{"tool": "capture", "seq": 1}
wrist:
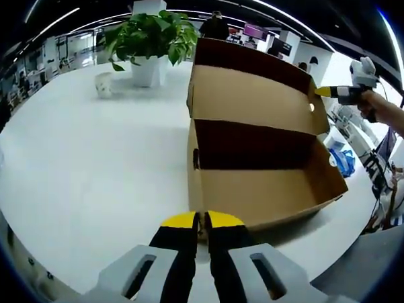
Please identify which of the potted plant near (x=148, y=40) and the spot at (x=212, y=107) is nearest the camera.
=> spot at (x=212, y=107)
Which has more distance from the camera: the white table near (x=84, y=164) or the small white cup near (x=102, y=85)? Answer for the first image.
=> small white cup
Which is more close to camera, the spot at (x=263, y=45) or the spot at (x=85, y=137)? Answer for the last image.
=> spot at (x=85, y=137)
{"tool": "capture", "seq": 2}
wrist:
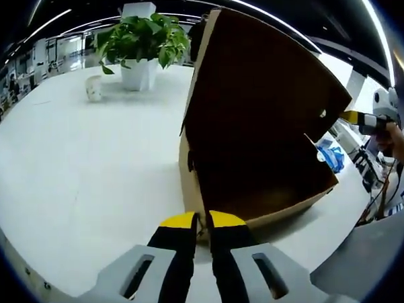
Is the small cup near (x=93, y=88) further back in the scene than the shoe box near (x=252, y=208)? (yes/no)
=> yes
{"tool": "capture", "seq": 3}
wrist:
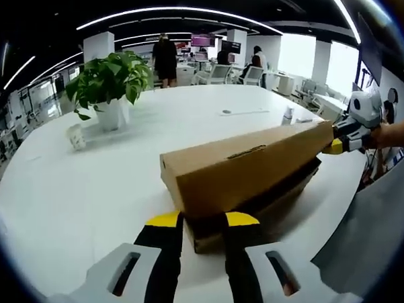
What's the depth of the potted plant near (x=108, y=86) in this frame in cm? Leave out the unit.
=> 35.2
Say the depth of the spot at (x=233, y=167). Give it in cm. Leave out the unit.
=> 10.0
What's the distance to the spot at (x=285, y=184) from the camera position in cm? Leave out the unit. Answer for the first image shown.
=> 23.2
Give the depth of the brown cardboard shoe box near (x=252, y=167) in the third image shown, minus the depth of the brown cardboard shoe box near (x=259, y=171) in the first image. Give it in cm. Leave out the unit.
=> -13.8
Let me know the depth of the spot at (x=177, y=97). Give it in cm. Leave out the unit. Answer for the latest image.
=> 78.5
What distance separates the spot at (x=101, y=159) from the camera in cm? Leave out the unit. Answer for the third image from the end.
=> 23.3
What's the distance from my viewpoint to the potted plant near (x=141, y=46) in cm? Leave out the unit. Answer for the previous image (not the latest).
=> 31.7
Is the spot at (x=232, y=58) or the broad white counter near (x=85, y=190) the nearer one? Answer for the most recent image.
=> broad white counter near (x=85, y=190)
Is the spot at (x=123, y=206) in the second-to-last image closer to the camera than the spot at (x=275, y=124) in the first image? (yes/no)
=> yes
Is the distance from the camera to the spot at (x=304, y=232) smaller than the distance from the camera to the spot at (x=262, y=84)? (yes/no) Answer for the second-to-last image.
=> no
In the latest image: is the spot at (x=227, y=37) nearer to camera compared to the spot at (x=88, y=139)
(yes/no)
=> no
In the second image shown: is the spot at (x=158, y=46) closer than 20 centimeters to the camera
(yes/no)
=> no
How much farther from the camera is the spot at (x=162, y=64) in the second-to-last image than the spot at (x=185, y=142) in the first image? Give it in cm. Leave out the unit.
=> 4.6
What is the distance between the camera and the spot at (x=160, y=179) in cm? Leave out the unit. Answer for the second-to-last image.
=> 23.3
